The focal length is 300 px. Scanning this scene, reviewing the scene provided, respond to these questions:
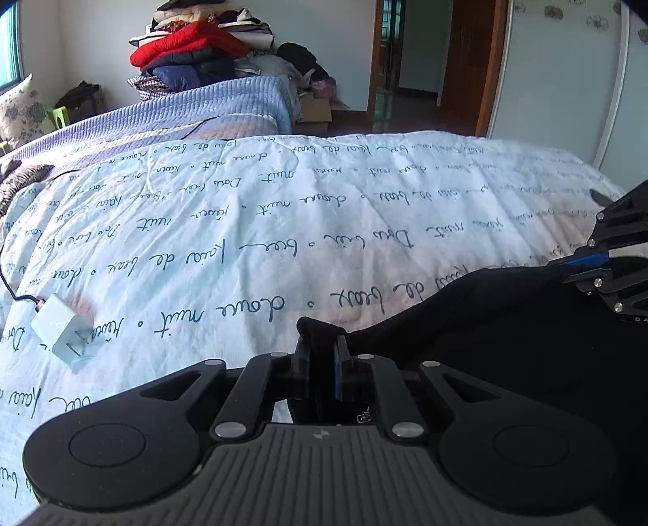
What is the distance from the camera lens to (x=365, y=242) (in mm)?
256

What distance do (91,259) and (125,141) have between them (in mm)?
651

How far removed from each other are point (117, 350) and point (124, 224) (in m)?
0.164

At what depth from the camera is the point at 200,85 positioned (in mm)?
1359

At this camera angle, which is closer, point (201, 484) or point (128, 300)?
point (201, 484)

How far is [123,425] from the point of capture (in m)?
0.052

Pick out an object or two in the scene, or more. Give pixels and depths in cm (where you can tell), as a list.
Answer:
- blue ribbed blanket [182, 109]: 76.8 cm
- white charger block [61, 328]

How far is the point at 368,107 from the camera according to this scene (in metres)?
2.187

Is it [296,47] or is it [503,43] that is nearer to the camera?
[503,43]

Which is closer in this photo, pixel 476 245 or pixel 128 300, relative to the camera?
pixel 128 300

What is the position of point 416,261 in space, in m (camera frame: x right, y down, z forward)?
(0.080, -0.006, 0.240)

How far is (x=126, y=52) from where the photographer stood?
160.5 cm

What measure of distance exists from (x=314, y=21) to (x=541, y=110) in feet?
5.560

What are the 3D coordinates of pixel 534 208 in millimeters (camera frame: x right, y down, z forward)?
(287, -81, 319)

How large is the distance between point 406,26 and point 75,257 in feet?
12.886

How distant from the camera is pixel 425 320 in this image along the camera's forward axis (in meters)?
0.176

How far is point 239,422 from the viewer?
0.203 ft

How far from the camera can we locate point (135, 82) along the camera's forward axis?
132.8 cm
